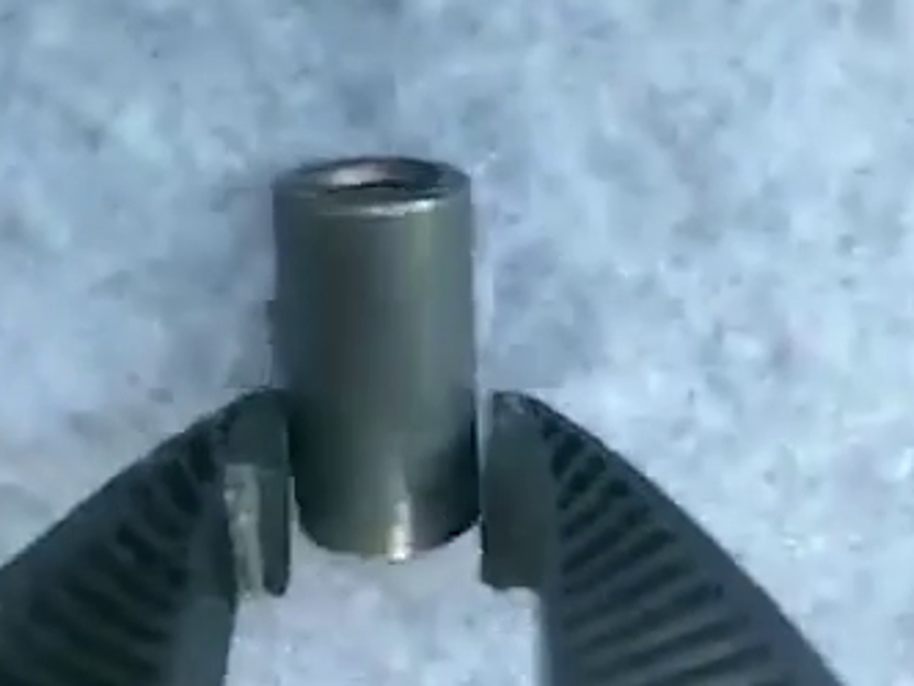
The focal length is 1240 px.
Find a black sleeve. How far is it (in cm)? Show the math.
Pixel: (373, 351)
Opposite edges: (369, 157), (380, 554)
Size in the image = √((380 − 369)² + (554 − 157)²) = 397 px
Physical size ≈ 3.7 cm
Distance from the camera = focal length × physical size / size in the image = 1240 × 3.7 / 397 = 11.6 cm
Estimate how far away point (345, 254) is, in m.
0.106
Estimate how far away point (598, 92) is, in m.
0.125
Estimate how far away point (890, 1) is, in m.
0.125
